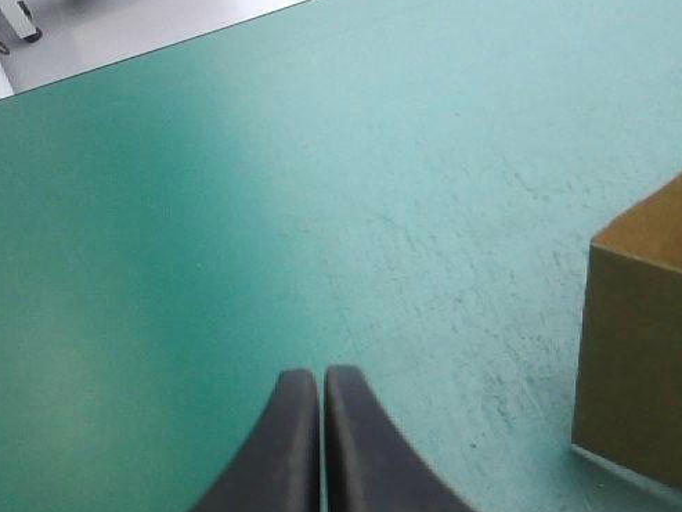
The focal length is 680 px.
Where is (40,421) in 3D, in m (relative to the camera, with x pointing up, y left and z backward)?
(-0.109, 0.198, -0.449)

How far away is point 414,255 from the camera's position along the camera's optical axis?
478 mm

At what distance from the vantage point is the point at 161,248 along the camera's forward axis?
506mm

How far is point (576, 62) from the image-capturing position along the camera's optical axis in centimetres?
54.5

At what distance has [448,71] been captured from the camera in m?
0.558

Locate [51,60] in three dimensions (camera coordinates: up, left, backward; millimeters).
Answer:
(503, 741, -1724)

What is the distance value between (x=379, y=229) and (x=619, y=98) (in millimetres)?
207

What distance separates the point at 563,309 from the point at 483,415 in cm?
8.8

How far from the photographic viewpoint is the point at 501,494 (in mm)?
394

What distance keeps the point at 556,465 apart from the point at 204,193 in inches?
12.22

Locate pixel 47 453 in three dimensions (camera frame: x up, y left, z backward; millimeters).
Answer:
(-127, 188, -438)

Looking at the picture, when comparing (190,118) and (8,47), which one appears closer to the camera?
(190,118)

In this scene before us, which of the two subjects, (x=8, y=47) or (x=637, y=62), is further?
(x=8, y=47)

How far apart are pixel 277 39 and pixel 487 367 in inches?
13.51

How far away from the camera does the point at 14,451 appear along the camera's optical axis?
441mm

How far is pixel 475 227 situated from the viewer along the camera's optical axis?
0.483 meters

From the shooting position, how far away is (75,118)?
1.910 ft

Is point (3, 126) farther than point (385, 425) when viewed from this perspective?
Yes

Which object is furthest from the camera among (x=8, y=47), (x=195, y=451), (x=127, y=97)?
(x=8, y=47)

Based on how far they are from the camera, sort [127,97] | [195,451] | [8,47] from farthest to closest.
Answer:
1. [8,47]
2. [127,97]
3. [195,451]

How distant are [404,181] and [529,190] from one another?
0.289 ft

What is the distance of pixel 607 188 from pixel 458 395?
0.184m

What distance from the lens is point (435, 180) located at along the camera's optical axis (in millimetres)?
506
